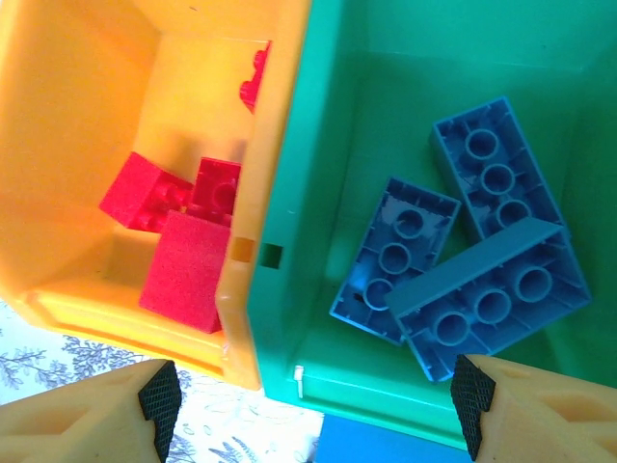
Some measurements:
To aim straight at the green bin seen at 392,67, how far up or down in the gripper's frame should the gripper travel? Answer in millimetres. 67 millimeters up
How far from the camera would you say the green bin is? Answer in millimetres. 188 millimeters
Depth to the blue brick seen at 403,241, please. Answer in millimetres. 161 millimeters
Do I correct left or right to get aligned with the blue brick seen at 403,241? Right
